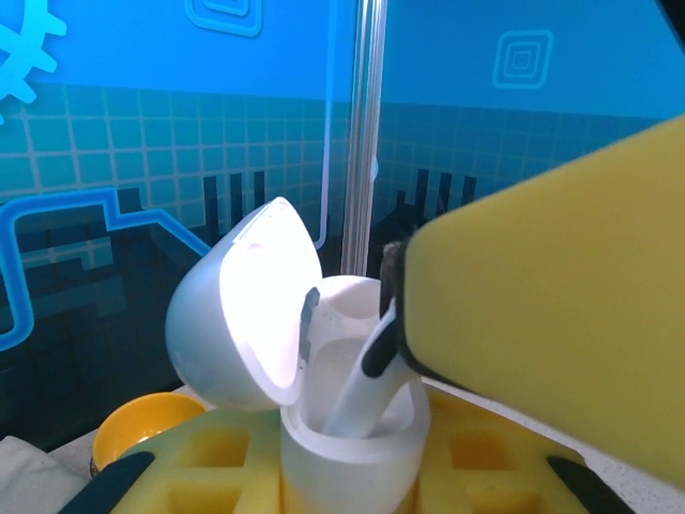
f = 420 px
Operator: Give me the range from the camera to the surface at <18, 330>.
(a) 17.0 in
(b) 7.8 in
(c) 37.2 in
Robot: (a)
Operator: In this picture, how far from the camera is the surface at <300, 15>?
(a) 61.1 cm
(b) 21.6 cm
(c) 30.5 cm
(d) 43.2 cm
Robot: (a)
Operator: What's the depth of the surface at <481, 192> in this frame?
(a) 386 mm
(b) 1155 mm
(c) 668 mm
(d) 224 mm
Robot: (c)
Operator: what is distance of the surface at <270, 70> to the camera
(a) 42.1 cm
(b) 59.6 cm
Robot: (b)
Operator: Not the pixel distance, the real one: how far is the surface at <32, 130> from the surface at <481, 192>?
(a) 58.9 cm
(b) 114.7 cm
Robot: (a)
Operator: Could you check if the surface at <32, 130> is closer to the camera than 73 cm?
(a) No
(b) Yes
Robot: (b)
